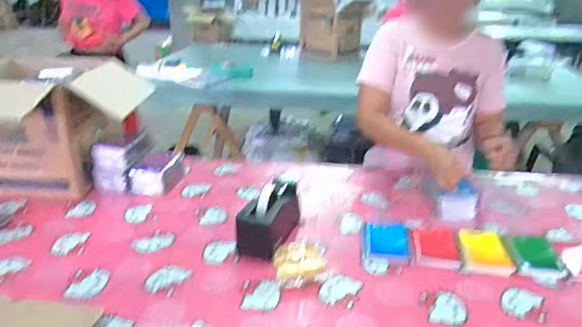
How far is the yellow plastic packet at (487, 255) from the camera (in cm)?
94.4
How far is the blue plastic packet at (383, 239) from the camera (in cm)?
96.1
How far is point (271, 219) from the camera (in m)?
0.927
